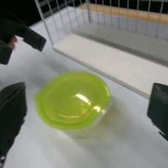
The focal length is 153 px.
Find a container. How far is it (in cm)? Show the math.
Position in the image: (74, 100)
Endpoints: (50, 125), (99, 77)
Apparent size = √((99 − 50)² + (125 − 77)²) = 69 px
True size ≈ 9.9 cm
Distance = focal length × true size / apparent size = 153 × 9.9 / 69 = 22.0 cm
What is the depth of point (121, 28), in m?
0.411
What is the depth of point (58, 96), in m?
0.237
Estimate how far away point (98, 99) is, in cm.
20.8
